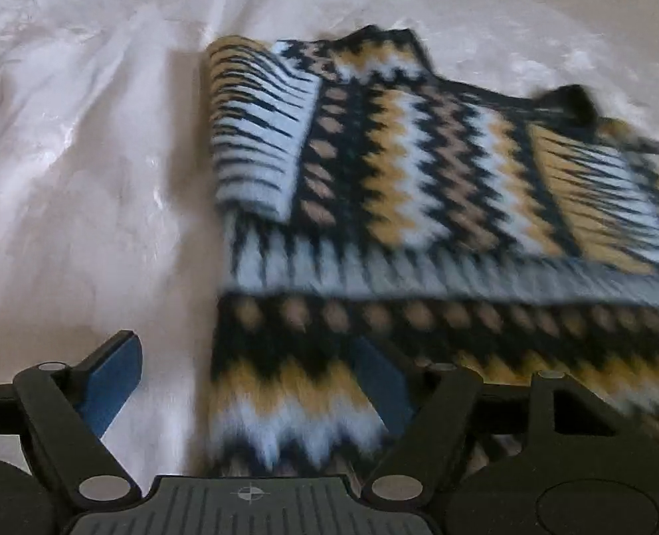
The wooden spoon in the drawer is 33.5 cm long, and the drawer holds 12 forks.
The point at (270, 326) is how far from the camera?
17.8 cm
The point at (582, 315) and the point at (460, 8): which is further from the camera?
The point at (460, 8)
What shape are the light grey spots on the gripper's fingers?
The light grey spots are round.
Say the depth of the point at (517, 192).
26.4 cm
So how far away from us is the patterned knit sweater at (455, 183) in this picture?
25.4 cm
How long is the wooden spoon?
The wooden spoon is 33.5 cm long.
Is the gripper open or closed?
It is open.
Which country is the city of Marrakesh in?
Marrakesh is in Morocco.
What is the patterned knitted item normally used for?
It is normally worn to keep warm.
